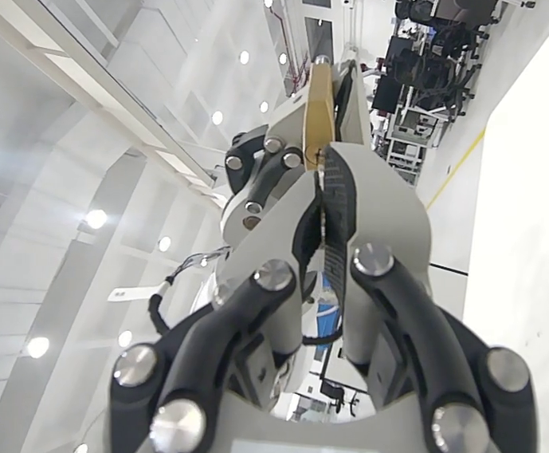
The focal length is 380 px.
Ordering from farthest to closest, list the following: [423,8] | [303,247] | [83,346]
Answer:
[83,346], [423,8], [303,247]

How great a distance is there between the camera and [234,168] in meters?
0.20

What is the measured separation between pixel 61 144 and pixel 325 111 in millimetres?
3738

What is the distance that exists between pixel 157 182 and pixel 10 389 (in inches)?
101.57

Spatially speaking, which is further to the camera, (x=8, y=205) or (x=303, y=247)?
(x=8, y=205)

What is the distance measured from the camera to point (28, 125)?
3185 millimetres

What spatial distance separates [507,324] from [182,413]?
424 mm

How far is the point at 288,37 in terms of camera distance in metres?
6.26

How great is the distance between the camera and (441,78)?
4.29 meters

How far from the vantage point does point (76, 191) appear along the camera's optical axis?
366.5cm

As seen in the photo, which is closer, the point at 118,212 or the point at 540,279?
the point at 540,279

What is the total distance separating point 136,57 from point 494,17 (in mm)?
3780

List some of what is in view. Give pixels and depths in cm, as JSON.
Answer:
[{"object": "thin key", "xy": [318, 183], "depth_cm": 12.2}, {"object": "padlock", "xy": [318, 111], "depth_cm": 14.1}]

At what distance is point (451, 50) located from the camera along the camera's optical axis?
13.601 feet

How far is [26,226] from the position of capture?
332.0cm

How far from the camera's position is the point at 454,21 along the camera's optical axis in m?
3.55

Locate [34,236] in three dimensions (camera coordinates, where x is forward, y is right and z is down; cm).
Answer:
(342.0, -204.7, 8.1)

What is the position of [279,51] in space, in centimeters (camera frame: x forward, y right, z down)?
(639.2, 10.9, -308.0)
